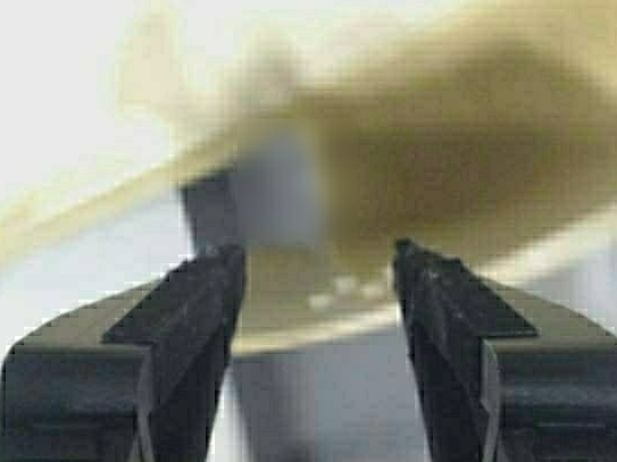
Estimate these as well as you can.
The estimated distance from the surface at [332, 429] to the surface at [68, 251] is 0.56 m.
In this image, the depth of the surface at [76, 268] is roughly 1.05 m.
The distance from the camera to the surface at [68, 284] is 1.03 m.
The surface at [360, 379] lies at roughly 1.25 m from the camera.
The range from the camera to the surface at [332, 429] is 1.30 m.
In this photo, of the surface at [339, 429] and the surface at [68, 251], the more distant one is the surface at [339, 429].
